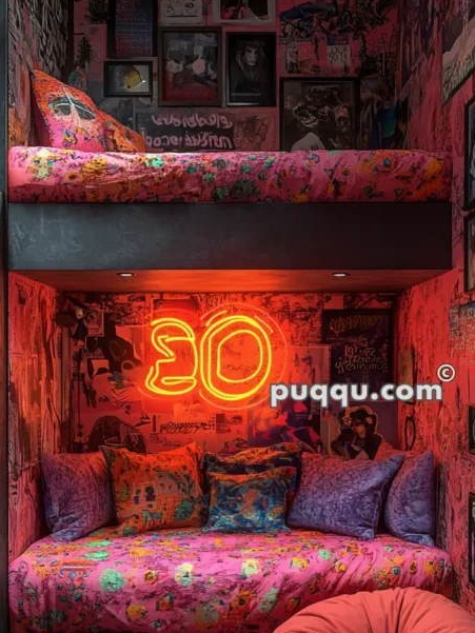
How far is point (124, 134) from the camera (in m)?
3.432
